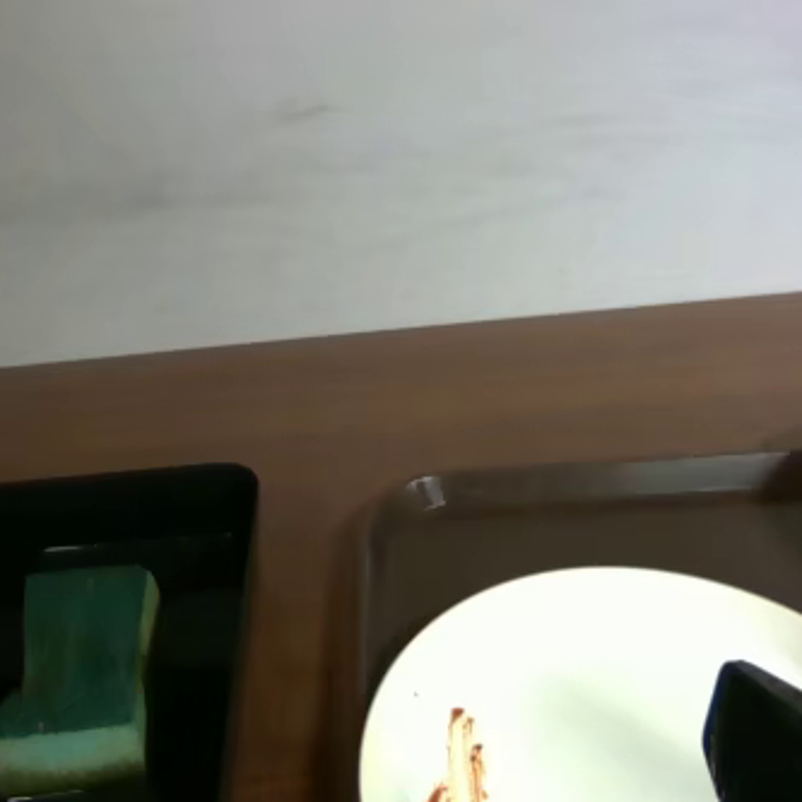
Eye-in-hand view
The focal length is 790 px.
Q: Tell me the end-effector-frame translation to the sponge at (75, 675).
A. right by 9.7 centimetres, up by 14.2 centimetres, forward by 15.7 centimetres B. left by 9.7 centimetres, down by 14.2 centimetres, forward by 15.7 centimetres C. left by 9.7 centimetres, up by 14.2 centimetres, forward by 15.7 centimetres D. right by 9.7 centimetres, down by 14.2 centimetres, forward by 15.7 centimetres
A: B. left by 9.7 centimetres, down by 14.2 centimetres, forward by 15.7 centimetres
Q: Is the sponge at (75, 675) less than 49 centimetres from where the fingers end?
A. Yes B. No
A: A. Yes
